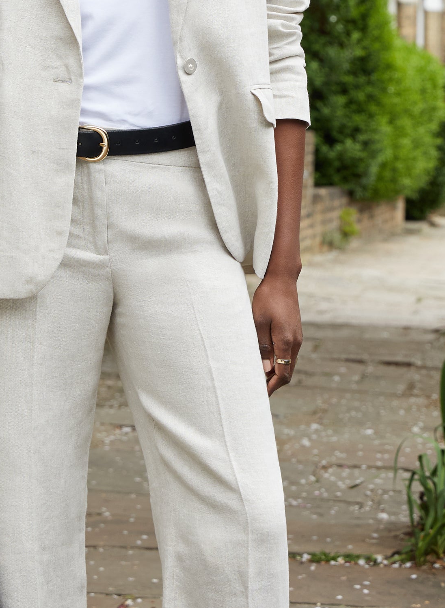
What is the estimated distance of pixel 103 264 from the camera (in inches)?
99.4

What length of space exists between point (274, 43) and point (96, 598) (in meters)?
2.48

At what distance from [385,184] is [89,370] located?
17169 millimetres

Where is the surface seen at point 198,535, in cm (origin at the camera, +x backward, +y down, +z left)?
(-251, 33, 3)

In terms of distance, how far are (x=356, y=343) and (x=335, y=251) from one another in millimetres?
7172

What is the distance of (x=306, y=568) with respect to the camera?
5188 millimetres

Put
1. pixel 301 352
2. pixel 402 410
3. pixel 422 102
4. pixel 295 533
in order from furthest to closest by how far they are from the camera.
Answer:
pixel 422 102 → pixel 301 352 → pixel 402 410 → pixel 295 533

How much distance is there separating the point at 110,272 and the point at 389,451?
4.76 meters

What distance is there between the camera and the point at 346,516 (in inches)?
233

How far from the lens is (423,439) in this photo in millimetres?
6277

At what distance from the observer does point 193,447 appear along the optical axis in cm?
249

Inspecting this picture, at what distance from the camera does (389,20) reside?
18.4m

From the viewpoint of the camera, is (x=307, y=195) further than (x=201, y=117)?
Yes

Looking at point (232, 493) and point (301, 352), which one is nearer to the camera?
point (232, 493)

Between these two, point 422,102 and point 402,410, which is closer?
point 402,410

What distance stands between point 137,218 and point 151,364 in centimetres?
21

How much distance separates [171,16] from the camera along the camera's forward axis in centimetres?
249

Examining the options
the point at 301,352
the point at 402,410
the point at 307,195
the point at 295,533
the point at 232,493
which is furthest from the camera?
the point at 307,195

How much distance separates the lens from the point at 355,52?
1798 cm

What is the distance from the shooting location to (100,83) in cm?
251

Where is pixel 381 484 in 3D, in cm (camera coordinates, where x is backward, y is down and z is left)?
(-651, 68, -60)

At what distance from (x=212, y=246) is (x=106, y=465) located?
4.23 m

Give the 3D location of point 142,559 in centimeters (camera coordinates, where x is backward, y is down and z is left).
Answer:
(-521, 77, 24)
